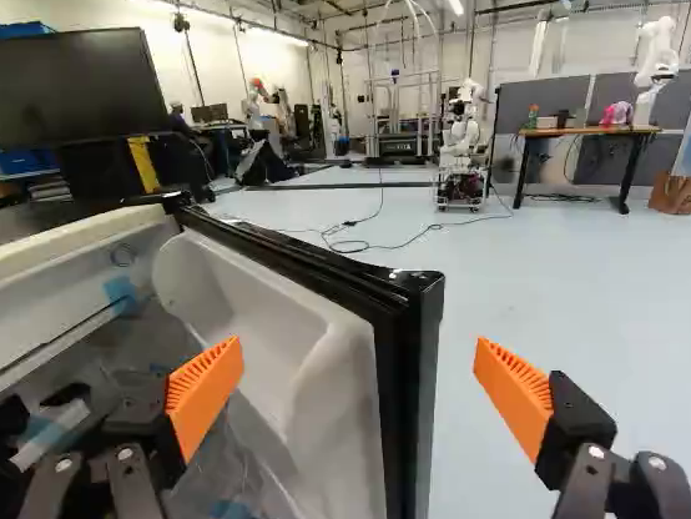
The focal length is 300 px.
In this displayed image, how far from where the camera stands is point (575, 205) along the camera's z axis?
2.954 meters

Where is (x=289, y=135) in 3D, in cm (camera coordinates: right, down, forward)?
(-149.7, -334.7, 840.8)

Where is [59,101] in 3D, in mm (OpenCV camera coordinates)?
(-2254, -1241, 2467)

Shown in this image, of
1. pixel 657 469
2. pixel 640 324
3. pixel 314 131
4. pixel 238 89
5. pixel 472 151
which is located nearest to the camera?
pixel 657 469

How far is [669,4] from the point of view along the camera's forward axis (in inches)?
199.77

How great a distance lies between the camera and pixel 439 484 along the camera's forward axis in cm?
72.0

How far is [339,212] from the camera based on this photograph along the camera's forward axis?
3488 mm

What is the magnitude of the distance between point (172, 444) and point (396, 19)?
9.003 metres

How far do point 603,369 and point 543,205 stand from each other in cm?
253.3

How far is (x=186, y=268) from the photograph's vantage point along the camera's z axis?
45.6cm

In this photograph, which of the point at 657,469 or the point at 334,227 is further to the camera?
the point at 334,227

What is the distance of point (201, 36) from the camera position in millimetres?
6203

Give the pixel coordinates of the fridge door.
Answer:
(414,377)

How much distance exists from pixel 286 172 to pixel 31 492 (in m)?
6.137

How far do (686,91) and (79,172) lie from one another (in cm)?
601.3

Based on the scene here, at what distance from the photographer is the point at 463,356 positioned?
1.169 meters

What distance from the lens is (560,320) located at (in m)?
1.329

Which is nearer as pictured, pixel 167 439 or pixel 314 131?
pixel 167 439
